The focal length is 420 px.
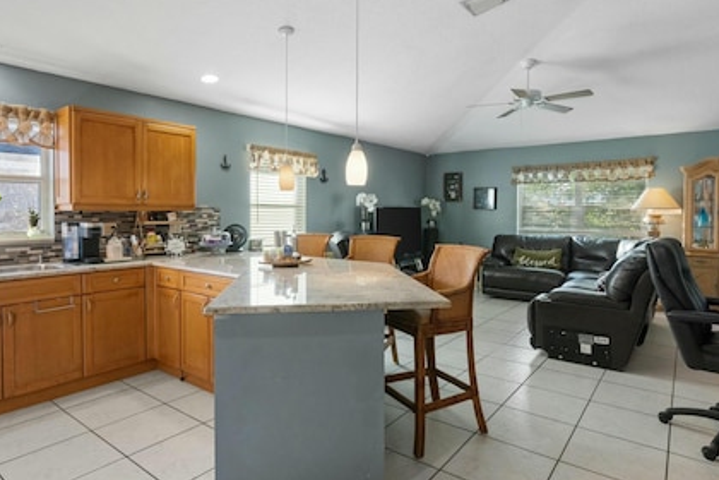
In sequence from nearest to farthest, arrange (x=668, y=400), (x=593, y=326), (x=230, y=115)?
1. (x=668, y=400)
2. (x=593, y=326)
3. (x=230, y=115)

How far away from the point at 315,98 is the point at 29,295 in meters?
2.93

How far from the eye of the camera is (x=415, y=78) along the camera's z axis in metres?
4.24

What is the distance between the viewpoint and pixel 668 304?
2.39 metres

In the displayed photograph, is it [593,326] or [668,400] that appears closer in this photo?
[668,400]

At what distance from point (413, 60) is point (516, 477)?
3.31 meters

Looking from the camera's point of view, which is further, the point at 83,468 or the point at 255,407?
the point at 83,468

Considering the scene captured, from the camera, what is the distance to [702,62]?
3932 millimetres

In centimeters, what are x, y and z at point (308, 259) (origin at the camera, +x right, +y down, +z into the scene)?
(-38, 13, 314)

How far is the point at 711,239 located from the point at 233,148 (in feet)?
18.5

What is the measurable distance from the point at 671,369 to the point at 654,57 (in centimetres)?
280

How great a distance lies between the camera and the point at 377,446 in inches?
75.4

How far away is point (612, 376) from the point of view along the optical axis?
3320mm

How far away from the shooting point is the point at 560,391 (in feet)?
9.97

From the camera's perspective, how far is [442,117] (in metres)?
5.60

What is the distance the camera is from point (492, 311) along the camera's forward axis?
530cm

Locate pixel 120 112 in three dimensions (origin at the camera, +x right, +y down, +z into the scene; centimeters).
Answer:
(-210, -113, 363)

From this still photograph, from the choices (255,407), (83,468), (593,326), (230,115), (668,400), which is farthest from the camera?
(230,115)

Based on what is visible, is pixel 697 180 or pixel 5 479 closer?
pixel 5 479

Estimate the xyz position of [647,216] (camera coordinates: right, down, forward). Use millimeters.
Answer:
(3710, -321, 5457)

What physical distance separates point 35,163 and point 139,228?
913 millimetres

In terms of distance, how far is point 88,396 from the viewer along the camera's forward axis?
9.74ft

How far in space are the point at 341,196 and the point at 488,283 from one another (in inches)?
95.4
